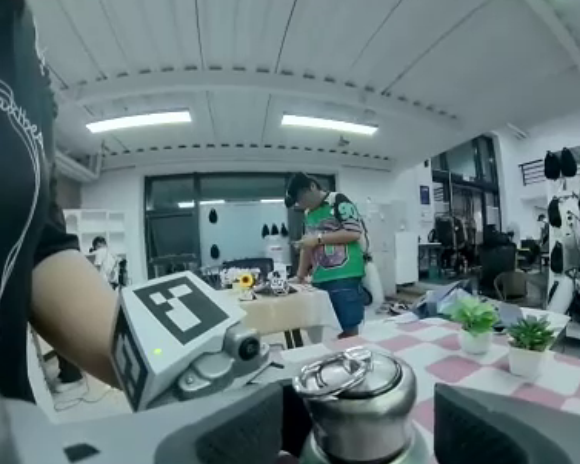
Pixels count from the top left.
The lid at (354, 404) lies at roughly 0.08 metres from the camera.
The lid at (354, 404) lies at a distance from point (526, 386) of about 0.30 metres.
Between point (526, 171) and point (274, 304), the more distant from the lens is point (526, 171).
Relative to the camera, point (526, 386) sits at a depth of 0.15 metres.
